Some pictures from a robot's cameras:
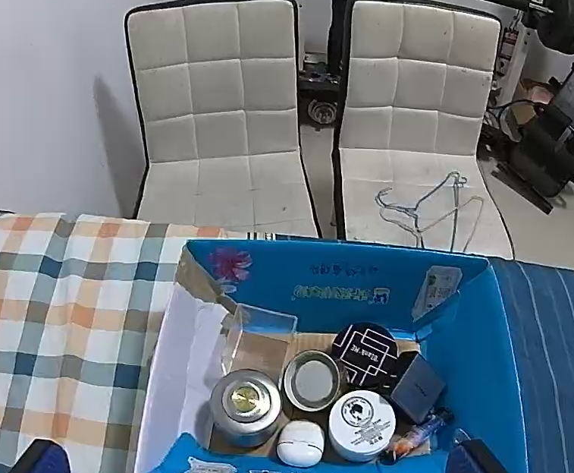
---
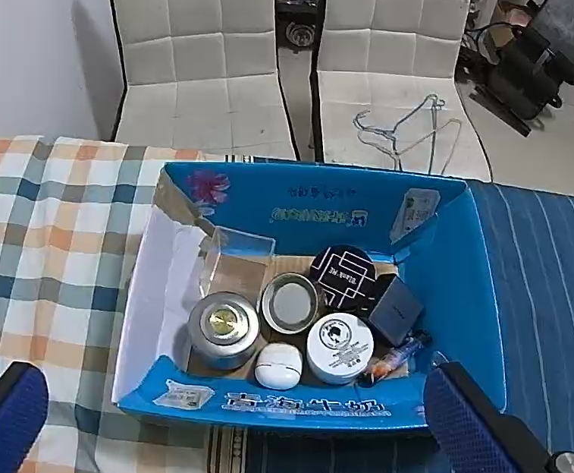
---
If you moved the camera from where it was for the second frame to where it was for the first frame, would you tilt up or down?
Up
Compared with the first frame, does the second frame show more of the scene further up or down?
Down
